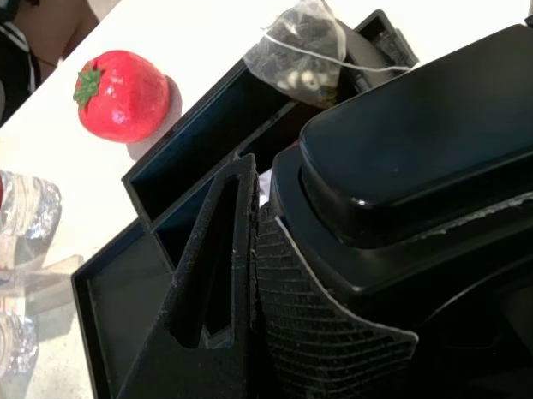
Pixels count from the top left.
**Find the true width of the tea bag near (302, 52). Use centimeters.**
about 4.4 centimeters

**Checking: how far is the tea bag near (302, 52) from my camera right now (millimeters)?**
about 263 millimeters

